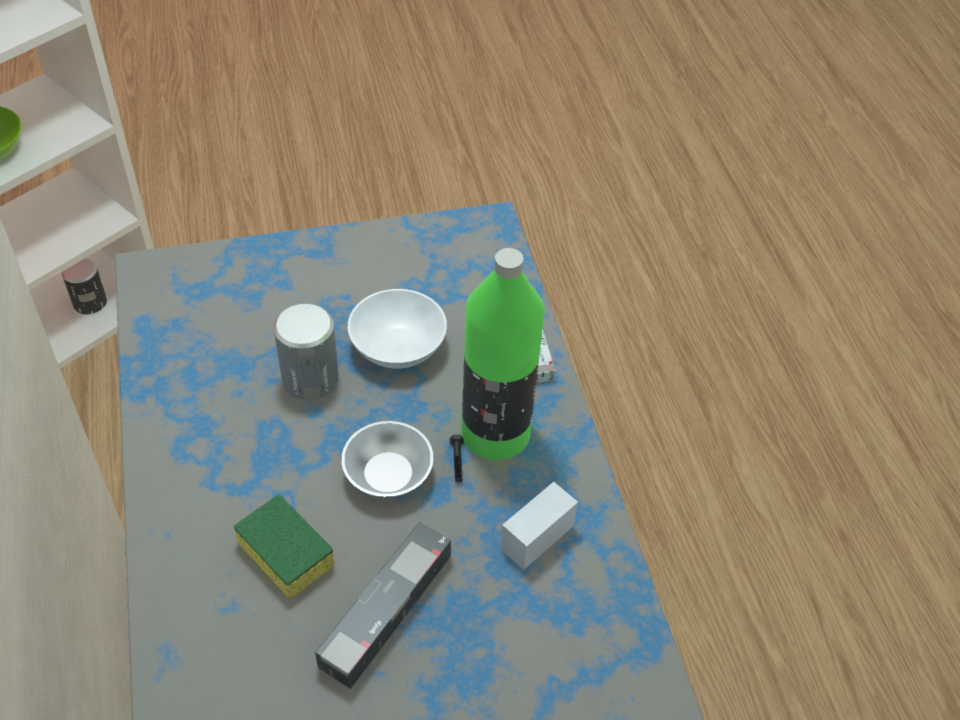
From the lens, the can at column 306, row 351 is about one hundred thirty-seven centimetres away.
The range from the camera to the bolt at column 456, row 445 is one hundred thirty-nine centimetres.
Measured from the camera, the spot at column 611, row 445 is two hundred thirty-two centimetres away.
